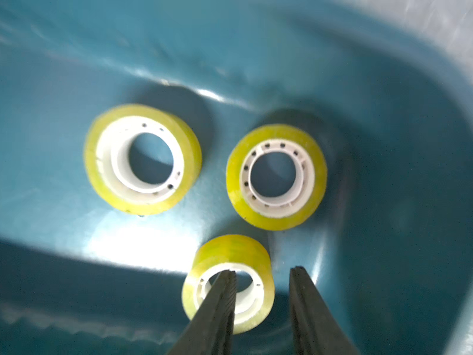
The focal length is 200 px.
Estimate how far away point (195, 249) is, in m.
0.11
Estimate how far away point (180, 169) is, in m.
0.09
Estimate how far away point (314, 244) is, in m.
0.12
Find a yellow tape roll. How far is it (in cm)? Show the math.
Location: (134, 196)
Edge pixels: (124, 211), (157, 110)
Apparent size = √((157 − 124)² + (211 − 110)²) = 106 px
Actual size ≈ 4.6 cm
Depth = focal length × actual size ÷ apparent size = 200 × 4.6 ÷ 106 = 8.7 cm
